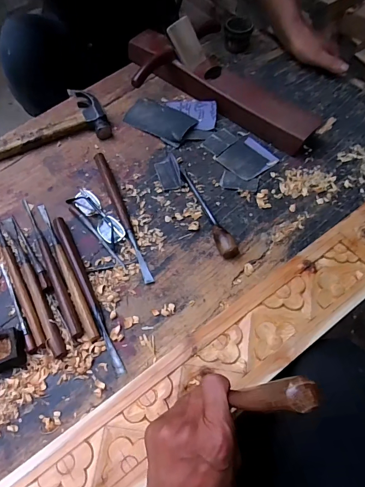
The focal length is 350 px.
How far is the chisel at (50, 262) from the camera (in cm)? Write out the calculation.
Edges: (24, 200), (78, 338)
True size ≈ 21.8 cm
Size in the image = √((78 - 24)² + (338 - 200)²) = 148 px
Distance = focal length × true size / size in the image = 350 × 21.8 / 148 = 51.6 cm
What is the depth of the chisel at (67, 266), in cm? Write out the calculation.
Edges: (42, 205), (94, 340)
True size ≈ 21.3 cm
Size in the image = √((94 - 42)² + (340 - 205)²) = 145 px
Distance = focal length × true size / size in the image = 350 × 21.3 / 145 = 51.4 cm
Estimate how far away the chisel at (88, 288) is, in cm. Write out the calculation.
Edges: (56, 218), (123, 373)
True size ≈ 24.2 cm
Size in the image = √((123 - 56)² + (373 - 218)²) = 169 px
Distance = focal length × true size / size in the image = 350 × 24.2 / 169 = 50.1 cm
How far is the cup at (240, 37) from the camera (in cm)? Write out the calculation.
Edges: (237, 15), (237, 53)
True size ≈ 7.7 cm
Size in the image = 53 - 15 = 38 px
Distance = focal length × true size / size in the image = 350 × 7.7 / 38 = 70.9 cm
